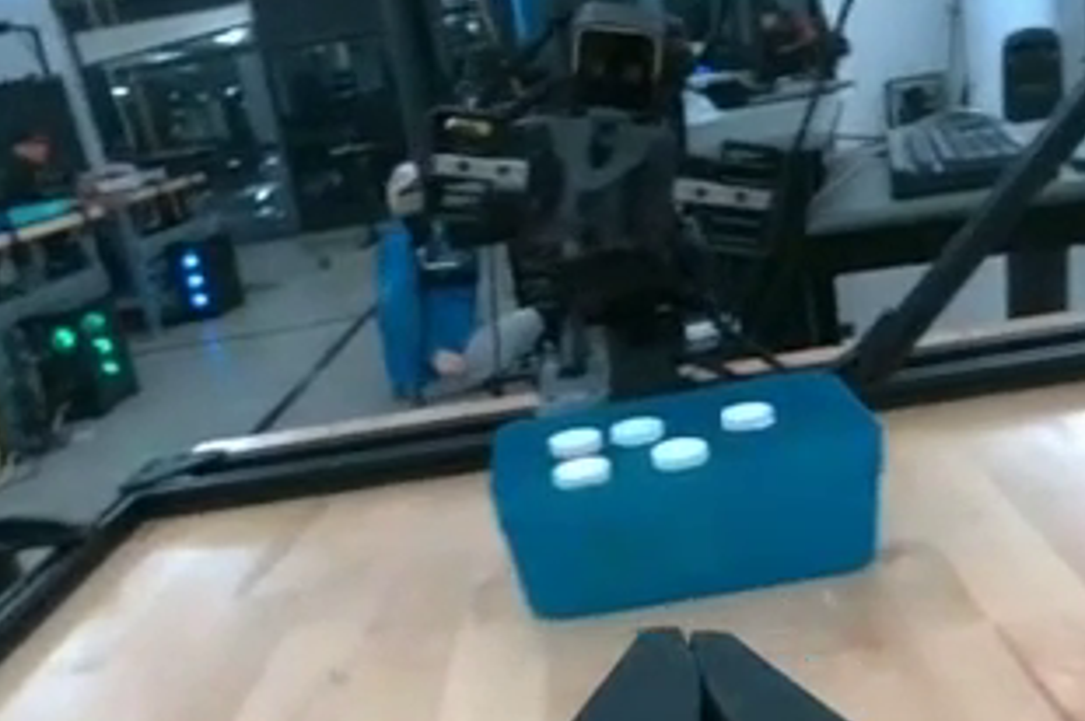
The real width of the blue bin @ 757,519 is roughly 17.4 centimetres.
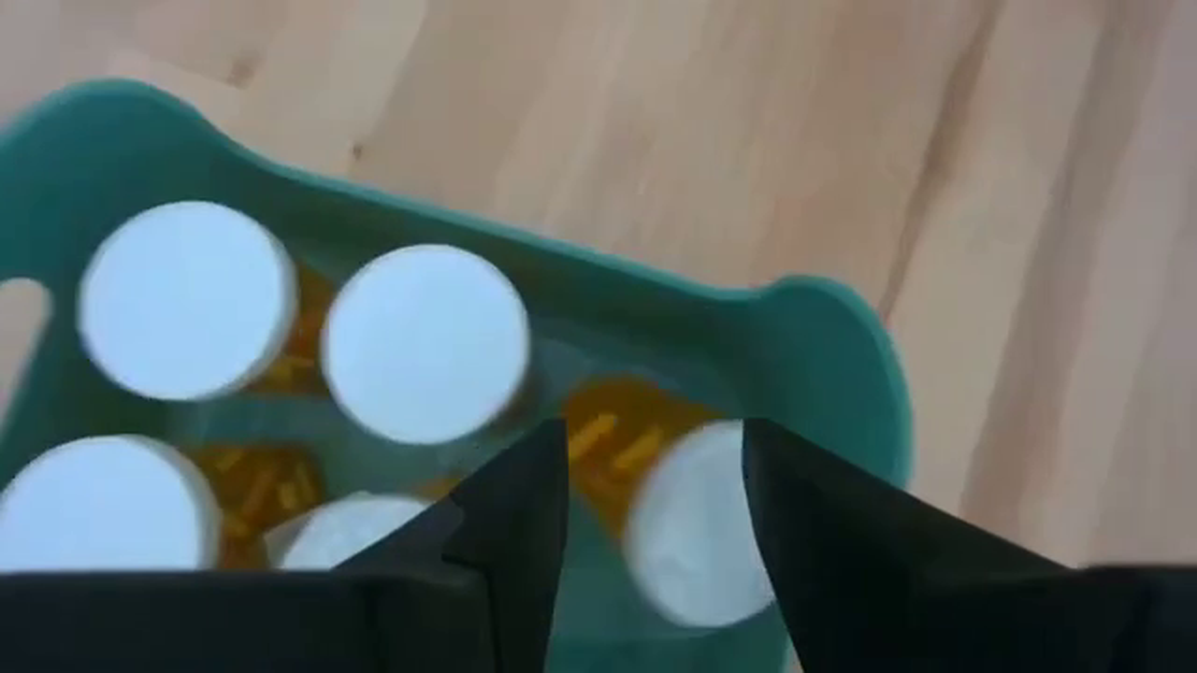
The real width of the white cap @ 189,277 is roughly 4.4 centimetres.
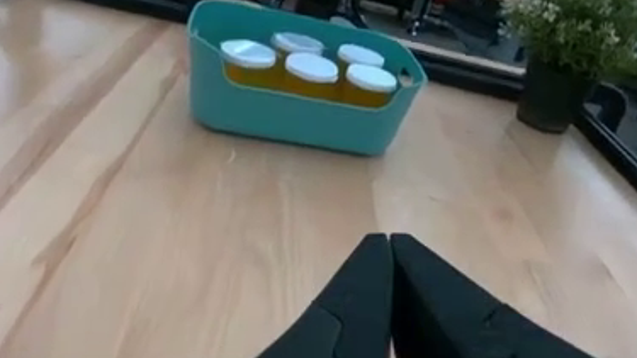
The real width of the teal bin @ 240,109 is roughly 18.0 centimetres.
